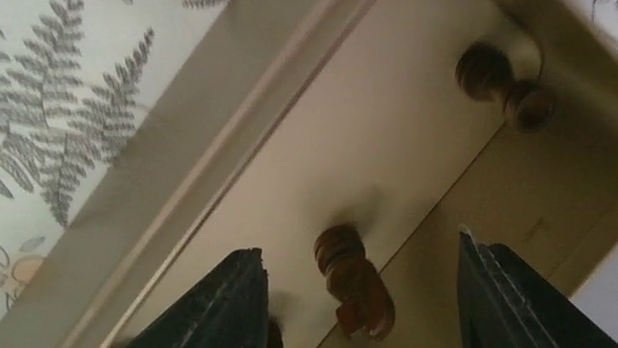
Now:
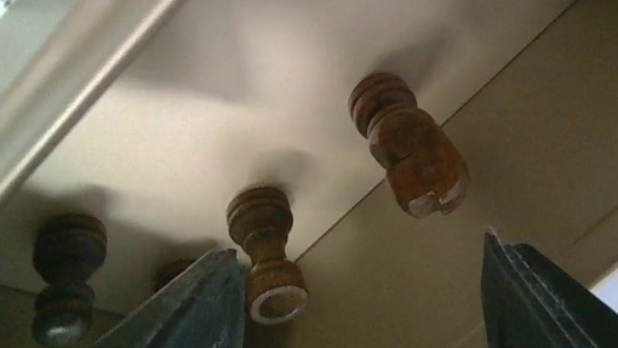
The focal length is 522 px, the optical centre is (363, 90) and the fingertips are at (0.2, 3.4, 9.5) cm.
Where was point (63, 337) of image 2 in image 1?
out of view
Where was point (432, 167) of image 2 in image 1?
[366, 306]
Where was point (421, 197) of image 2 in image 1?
[358, 330]
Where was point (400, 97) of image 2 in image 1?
[349, 247]
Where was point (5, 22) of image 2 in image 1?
[65, 238]
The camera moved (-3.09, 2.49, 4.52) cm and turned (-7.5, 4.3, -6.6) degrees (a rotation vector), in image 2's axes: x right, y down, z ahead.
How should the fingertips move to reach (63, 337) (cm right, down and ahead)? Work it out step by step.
In image 1: out of view, so can't triangulate
Depth by eye ~ 10.7 cm
Right of the camera = (x - centre x) * depth / focal length = (63 - 363) * 10.7 / 522 = -6.1 cm
Down from the camera = (y - centre y) * depth / focal length = (337 - 90) * 10.7 / 522 = 5.1 cm
From the fingertips = (right, down, depth) - fingertips = (-6.1, 5.1, 10.7) - (0.2, 3.4, 9.5) = (-6.3, 1.7, 1.2) cm
Would the fingertips close on that exact spot? no
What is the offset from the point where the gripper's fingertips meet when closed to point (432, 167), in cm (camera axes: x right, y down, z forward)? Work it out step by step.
In image 1: (366, 306)
Lens distortion: small
Without the rotation = (366, 306) rotated by (7.5, -4.3, 6.6) degrees = (307, 227)
Shift in x = 307 - 432 = -125 px
Pixels from centre = 307 - 363 = -56 px
Depth = (focal length * move right - pixels from centre * move ahead) / shift = (522 * (-3.09) - (-56) * 4.52) / (-125) = (-1612.98 - (-253.12)) / (-125) = -1359.86 / (-125) = 10.9 cm
Right of the camera = (x - centre x) * depth / focal length = (432 - 363) * 10.9 / 522 = 1.4 cm
Down from the camera = (y - centre y) * depth / focal length = (167 - 90) * 10.9 / 522 = 1.6 cm
From the fingertips = (right, down, depth) - fingertips = (1.4, 1.6, 10.9) - (0.2, 3.4, 9.5) = (1.2, -1.8, 1.4) cm
Would the fingertips close on that exact spot? no
